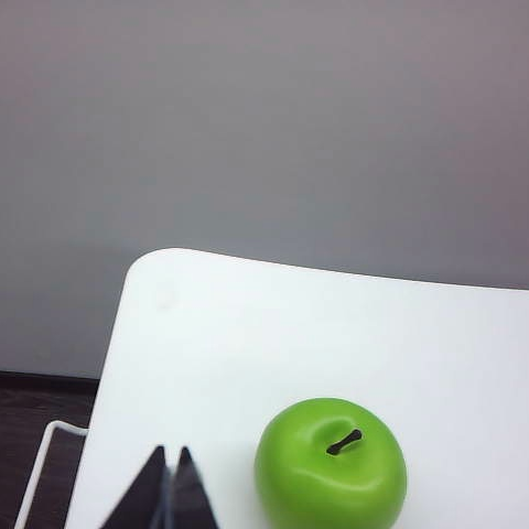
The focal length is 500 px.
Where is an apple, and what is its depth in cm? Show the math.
Pixel: (330, 463)
Endpoints: (255, 463), (405, 463)
Size in the image = 405 − 255 = 150 px
Actual size ≈ 7.7 cm
Distance from the camera = focal length × actual size / size in the image = 500 × 7.7 / 150 = 25.7 cm
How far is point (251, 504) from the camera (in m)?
0.299
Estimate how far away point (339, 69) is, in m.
0.685
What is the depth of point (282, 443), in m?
0.260
